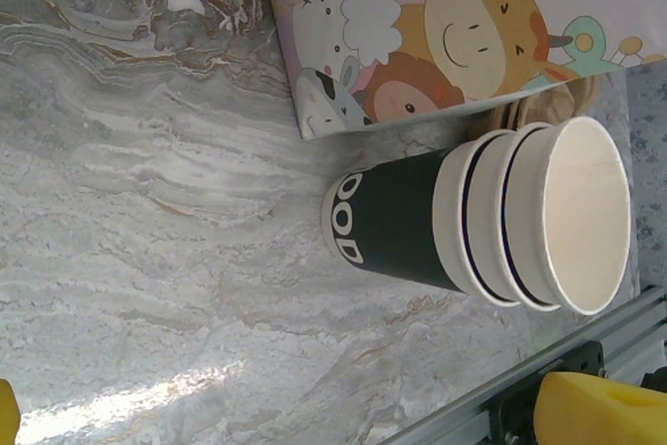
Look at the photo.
In relation to the cup, is the cartoon-printed bag located at <425, 4> right or left in the image?
left

The cartoon-printed bag located at <425, 4> remains still. In the picture, must the cup travel down or up to get to it?
up

Is 3 inches of forward travel too little to carry the fingertips to the point where they line up with the cup? Reply YES or NO.
YES

With a forward move of 15 inches, do the fingertips end up beyond where they'd be level with the cartoon-printed bag located at <425, 4>? Reply YES or NO.
YES

